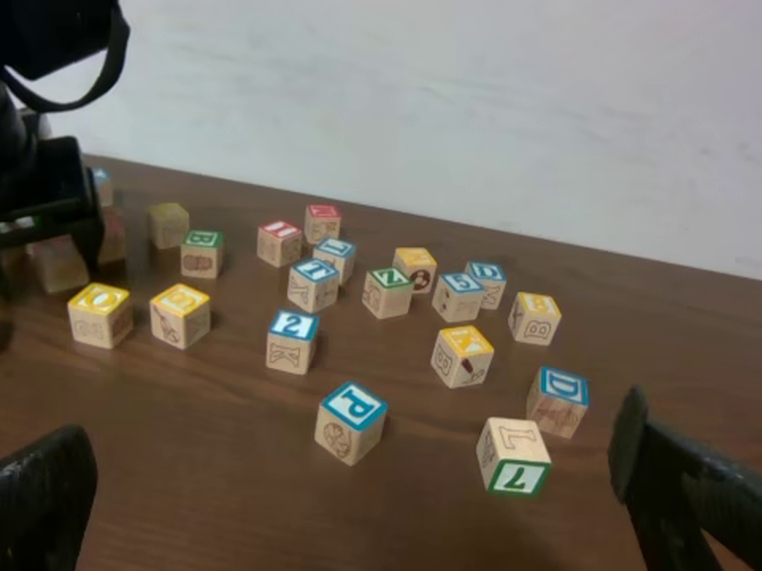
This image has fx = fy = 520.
### Is the cube at <465, 351> too wide relative to a 89 millimetres gripper opening? (yes/no)
no

### If the robot picked up the yellow block at <97, 300>, would it need to carry it left or right to reach the cube at <465, 351>?
right

